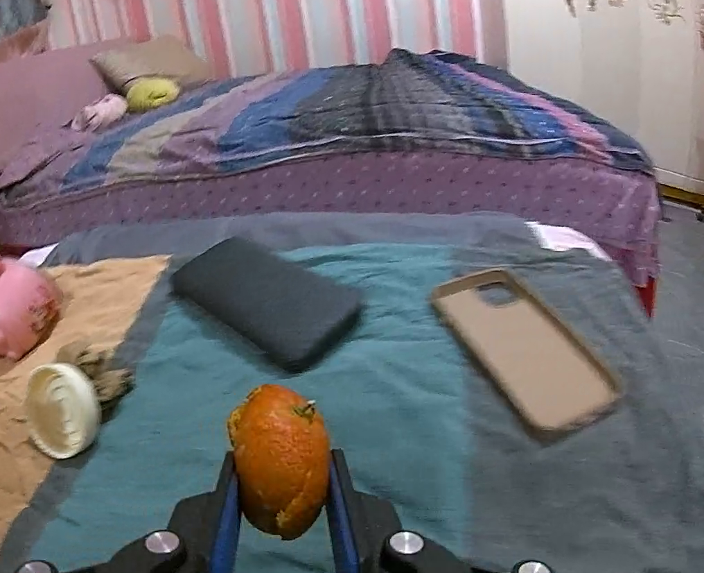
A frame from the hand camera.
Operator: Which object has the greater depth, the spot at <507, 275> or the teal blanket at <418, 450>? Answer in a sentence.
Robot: Of the spot at <507, 275> and the teal blanket at <418, 450>, the one farther from the camera is the spot at <507, 275>.
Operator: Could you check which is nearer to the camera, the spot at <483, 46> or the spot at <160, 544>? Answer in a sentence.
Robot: Between the spot at <483, 46> and the spot at <160, 544>, the lens is nearest to the spot at <160, 544>.
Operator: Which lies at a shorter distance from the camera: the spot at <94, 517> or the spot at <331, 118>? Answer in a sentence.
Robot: In this photo, of the spot at <94, 517> and the spot at <331, 118>, the one closer to the camera is the spot at <94, 517>.
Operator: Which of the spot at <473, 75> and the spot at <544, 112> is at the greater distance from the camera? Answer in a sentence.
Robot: Between the spot at <473, 75> and the spot at <544, 112>, the one lying at greater depth is the spot at <473, 75>.
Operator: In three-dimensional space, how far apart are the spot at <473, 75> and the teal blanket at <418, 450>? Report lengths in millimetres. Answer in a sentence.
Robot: The teal blanket at <418, 450> lies at a distance from the spot at <473, 75> of about 1772 millimetres.
